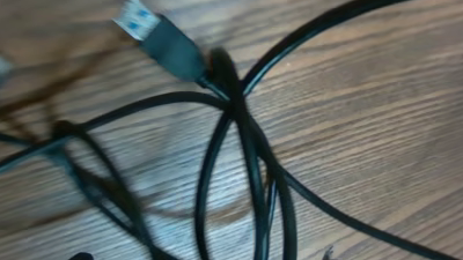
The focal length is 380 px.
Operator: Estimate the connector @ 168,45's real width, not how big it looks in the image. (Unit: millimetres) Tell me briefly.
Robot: Somewhere near 17 mm.
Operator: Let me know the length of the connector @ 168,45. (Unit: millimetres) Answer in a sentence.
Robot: That's around 46 mm.
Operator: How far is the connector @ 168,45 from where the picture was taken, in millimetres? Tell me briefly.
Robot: Around 165 mm.
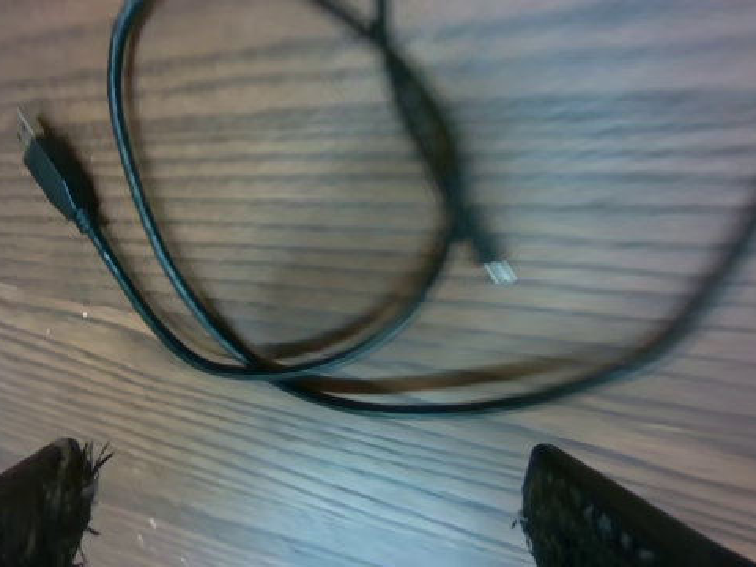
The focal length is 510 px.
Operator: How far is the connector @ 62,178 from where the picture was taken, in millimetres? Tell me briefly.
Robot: Around 180 mm.
